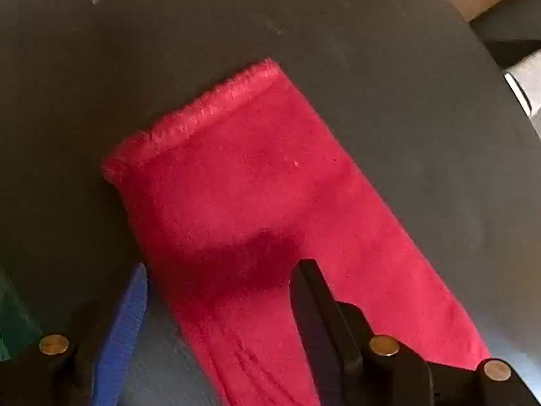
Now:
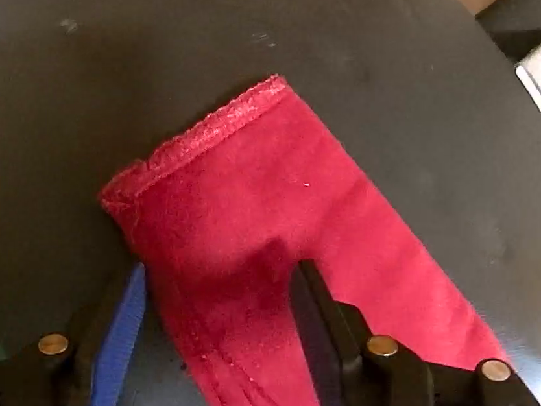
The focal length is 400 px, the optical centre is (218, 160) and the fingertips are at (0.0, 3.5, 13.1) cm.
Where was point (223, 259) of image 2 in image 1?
[219, 232]
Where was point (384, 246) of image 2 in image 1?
[369, 228]
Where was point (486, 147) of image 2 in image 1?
[471, 146]
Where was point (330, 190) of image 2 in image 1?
[320, 172]
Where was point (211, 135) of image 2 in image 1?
[208, 113]
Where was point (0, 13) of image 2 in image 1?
out of view
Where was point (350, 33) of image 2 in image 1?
[348, 27]
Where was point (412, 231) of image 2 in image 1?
[396, 217]
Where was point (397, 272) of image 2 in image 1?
[381, 252]
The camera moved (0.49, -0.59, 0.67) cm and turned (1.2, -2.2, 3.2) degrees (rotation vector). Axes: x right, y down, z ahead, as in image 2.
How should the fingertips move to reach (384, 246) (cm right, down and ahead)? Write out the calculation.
In image 1: (369, 228)
Lens distortion: too large to triangulate
Estimated depth ≈ 14.7 cm
Right of the camera ≈ 6.7 cm
Down from the camera ≈ 3.4 cm
From the fingertips = (right, down, depth) - fingertips = (6.7, 3.4, 14.7) - (0.0, 3.5, 13.1) = (6.7, -0.1, 1.6) cm
Between the fingers? no
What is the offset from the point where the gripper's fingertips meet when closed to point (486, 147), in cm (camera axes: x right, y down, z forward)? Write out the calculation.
In image 1: (471, 146)
Lens distortion: too large to triangulate
Estimated depth ≈ 21.1 cm
Right of the camera ≈ 16.9 cm
Down from the camera ≈ -0.8 cm
From the fingertips = (right, down, depth) - fingertips = (16.9, -0.8, 21.1) - (0.0, 3.5, 13.1) = (16.9, -4.3, 8.0) cm
Between the fingers? no
